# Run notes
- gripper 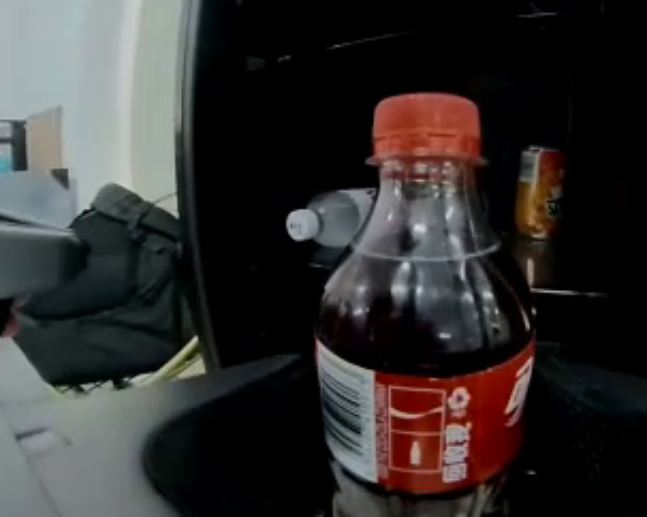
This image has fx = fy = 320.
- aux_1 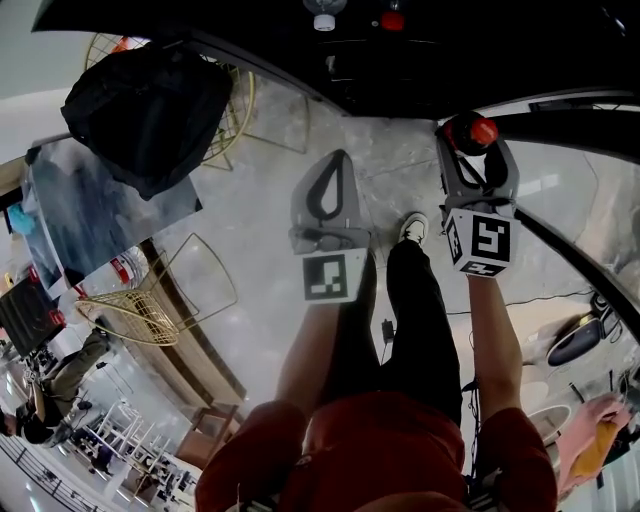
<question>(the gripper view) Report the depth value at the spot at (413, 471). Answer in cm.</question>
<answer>6.9</answer>
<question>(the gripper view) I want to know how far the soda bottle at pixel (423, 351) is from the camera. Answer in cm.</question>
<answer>6.2</answer>
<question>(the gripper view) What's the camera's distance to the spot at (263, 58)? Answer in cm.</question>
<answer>29.7</answer>
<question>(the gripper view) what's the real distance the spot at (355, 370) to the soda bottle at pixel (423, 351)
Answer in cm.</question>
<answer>1.6</answer>
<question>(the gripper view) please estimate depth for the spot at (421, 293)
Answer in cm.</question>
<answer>6.2</answer>
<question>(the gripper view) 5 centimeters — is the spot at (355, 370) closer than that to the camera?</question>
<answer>No</answer>
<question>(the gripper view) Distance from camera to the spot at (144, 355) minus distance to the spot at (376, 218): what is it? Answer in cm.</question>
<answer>46.2</answer>
